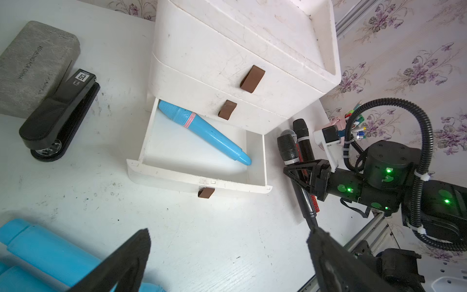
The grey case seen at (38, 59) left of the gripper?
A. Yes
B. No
A.
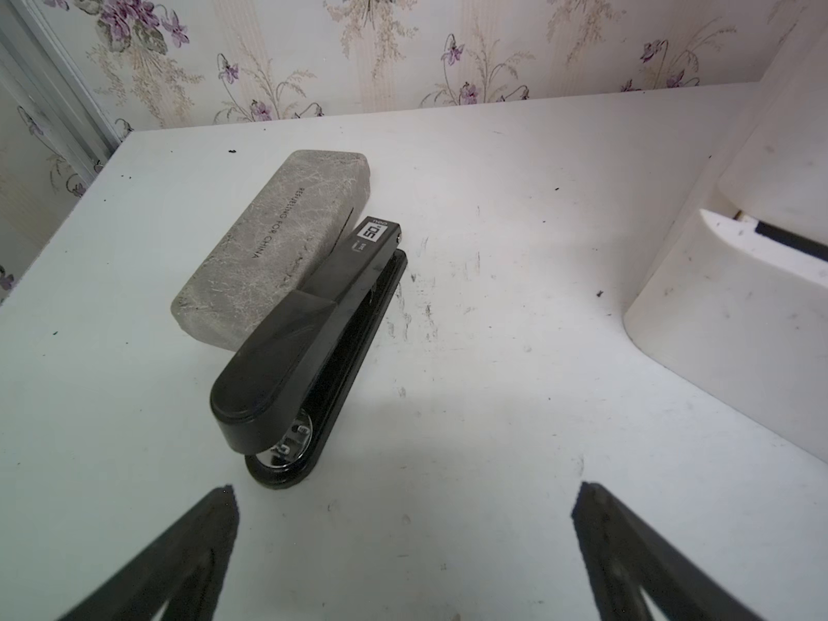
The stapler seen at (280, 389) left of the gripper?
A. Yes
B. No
A.
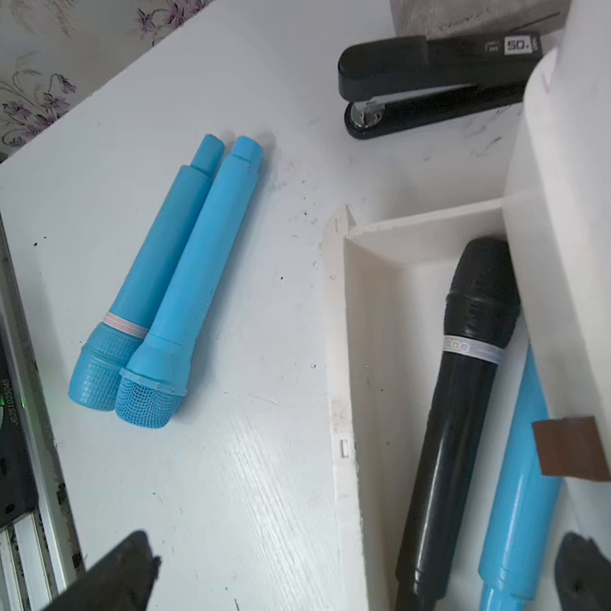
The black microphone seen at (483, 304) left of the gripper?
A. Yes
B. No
B.
